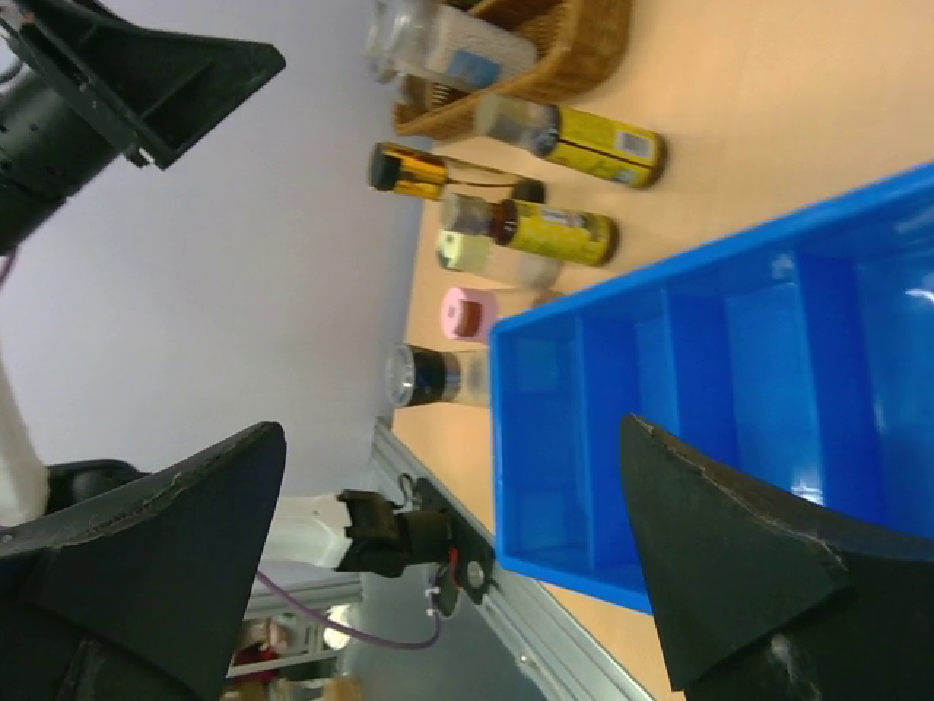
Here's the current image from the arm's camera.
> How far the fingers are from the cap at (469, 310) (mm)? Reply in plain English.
The cap at (469, 310) is located 338 millimetres from the end effector's fingertips.
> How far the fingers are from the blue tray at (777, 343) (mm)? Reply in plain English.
The blue tray is located 272 millimetres from the end effector's fingertips.
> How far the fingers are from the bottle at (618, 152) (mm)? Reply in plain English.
The bottle at (618, 152) is located 323 millimetres from the end effector's fingertips.
